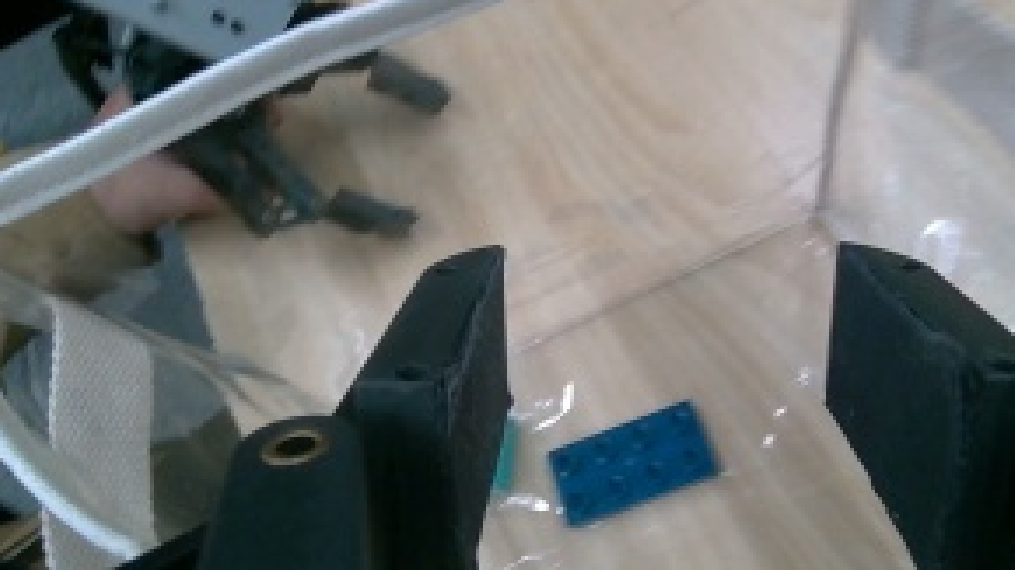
the blue brick estimated length = 64 mm
the blue brick grasp width = 30 mm
